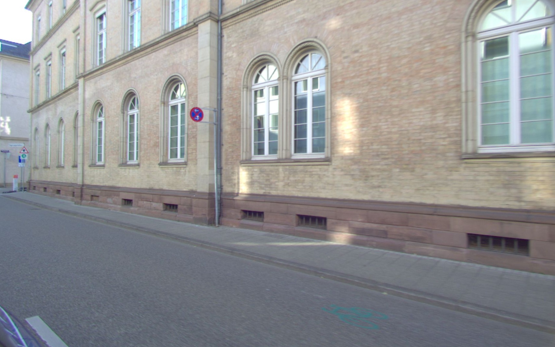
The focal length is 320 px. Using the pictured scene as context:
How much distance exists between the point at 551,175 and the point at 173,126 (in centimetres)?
972

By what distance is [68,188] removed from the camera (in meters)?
17.1

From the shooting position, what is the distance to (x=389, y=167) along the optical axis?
6.41m

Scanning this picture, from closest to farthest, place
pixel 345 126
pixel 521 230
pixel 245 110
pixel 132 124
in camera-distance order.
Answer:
1. pixel 521 230
2. pixel 345 126
3. pixel 245 110
4. pixel 132 124

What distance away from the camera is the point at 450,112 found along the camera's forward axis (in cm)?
572

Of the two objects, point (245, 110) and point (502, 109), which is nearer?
point (502, 109)

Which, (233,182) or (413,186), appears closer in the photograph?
(413,186)

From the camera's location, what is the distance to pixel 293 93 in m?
8.14

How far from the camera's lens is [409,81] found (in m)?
6.17

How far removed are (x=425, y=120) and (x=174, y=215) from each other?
7586mm

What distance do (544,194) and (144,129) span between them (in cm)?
1114

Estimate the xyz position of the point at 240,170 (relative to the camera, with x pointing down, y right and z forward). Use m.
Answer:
(-0.09, -1.04, 8.97)

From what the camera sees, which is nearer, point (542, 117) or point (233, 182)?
point (542, 117)

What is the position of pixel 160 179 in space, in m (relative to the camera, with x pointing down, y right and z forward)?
(0.21, -3.93, 10.87)

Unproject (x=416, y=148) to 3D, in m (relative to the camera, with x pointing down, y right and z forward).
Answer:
(-0.45, 2.59, 6.09)

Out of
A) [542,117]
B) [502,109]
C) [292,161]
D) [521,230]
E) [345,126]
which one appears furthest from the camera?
[292,161]

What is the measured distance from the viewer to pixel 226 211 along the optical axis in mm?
9200

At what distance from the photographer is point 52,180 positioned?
19.4 metres

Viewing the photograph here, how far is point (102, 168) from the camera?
1358 cm

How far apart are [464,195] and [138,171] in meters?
10.3

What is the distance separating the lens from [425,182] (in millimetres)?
6004

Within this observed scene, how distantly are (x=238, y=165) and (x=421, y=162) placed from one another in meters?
4.77

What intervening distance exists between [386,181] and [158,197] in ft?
24.8
